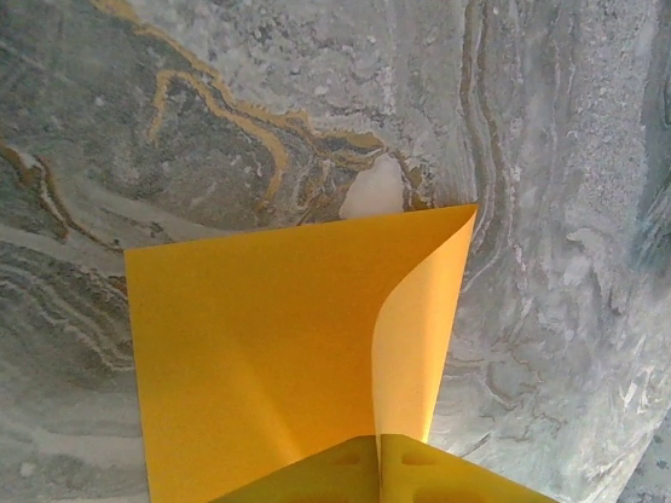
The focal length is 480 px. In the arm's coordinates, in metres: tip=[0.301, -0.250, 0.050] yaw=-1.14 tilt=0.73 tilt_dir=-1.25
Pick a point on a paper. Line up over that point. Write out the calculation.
Paper: pixel (288, 342)
Going straight down, the gripper lands at: (288, 379)
Offset right in the image ≈ 0.001 m
Offset up in the image ≈ 0.009 m
Image right, in the arm's axes = (cos(yaw), sin(yaw)) = (cos(-1.14), sin(-1.14)) = (0.418, -0.909)
Image up, in the arm's axes = (-sin(yaw), cos(yaw)) = (0.909, 0.418)
Move = offset right * image right + offset up * image up = 0.001 * (0.418, -0.909) + 0.009 * (0.909, 0.418) = (0.009, 0.003) m
New position = tip + move = (0.301, -0.250) + (0.009, 0.003) = (0.310, -0.247) m
Length of the move = sqrt(0.009^2 + 0.003^2) = 0.009 m
Lined up to begin with (within 0.02 m)? 0.009 < 0.02, so yes
